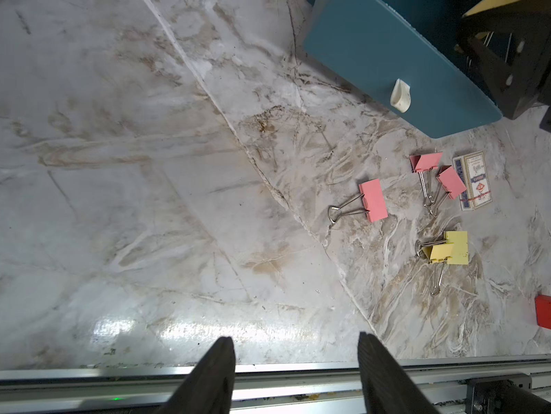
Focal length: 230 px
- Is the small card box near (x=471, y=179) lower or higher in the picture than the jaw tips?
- Higher
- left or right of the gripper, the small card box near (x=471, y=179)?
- Right
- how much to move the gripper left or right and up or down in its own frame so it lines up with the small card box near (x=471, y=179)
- 11.4 inches to the right, 1.4 inches down
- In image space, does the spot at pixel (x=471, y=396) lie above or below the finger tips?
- Below
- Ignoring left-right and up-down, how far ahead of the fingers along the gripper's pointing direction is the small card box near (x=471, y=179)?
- 12.1 inches
